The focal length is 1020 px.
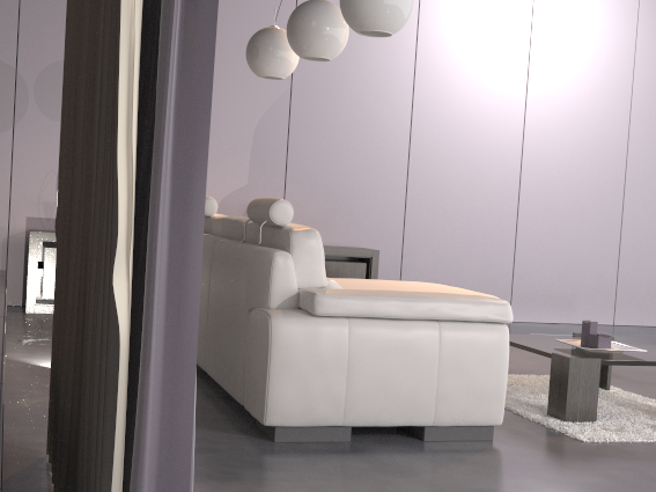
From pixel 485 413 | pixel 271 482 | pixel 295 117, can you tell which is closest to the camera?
pixel 271 482

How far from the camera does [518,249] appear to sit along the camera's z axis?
334 inches

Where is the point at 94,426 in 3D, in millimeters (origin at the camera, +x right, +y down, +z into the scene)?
(-388, 300, 1702)

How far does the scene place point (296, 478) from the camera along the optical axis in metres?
3.12

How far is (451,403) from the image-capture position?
12.3 feet

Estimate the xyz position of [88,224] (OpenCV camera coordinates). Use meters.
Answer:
(-0.48, -0.04, 2.06)

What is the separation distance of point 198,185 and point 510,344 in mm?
3114

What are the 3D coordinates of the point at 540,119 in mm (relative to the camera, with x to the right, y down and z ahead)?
(1766, -1045, 8498)

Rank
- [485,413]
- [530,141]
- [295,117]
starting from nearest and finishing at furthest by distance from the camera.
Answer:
[485,413] < [295,117] < [530,141]

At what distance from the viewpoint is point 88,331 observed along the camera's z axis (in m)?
1.80

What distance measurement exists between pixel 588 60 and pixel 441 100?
139cm

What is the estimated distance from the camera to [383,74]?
8065 millimetres

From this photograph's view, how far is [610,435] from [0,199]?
484 centimetres

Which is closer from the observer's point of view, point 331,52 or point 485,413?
point 485,413

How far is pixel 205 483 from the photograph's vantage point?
9.86 feet

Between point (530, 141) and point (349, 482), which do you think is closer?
point (349, 482)

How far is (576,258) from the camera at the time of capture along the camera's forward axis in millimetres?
8660

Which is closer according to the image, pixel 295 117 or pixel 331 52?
pixel 331 52

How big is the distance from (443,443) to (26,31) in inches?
193

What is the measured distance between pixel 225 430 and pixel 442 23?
5242 millimetres

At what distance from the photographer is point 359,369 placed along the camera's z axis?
362 centimetres

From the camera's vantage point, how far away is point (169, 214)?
189 cm

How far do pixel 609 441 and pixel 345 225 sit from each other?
14.1 feet
